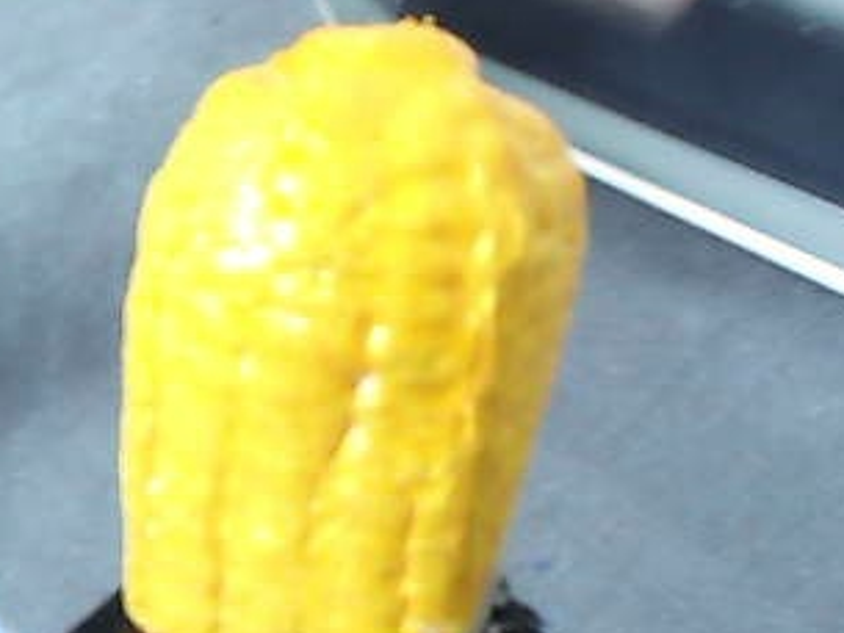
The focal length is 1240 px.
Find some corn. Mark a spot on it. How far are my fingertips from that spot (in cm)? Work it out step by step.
Where the fingertips would meet: pixel (305, 620), depth ≈ 13.4 cm
Corn: pixel (361, 233), depth ≈ 9.5 cm
Forward = object depth − fingertip depth = 9.5 − 13.4 = -3.9 cm
Right of the fingertips ≈ 0.4 cm
Down from the fingertips ≈ -3.7 cm
Distance = √(forward² + right² + down²) = √((-3.9)² + 0.4² + (-3.7)²) = 5.4 cm
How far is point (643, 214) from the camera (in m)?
0.450
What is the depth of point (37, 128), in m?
0.586
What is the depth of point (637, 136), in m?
0.402
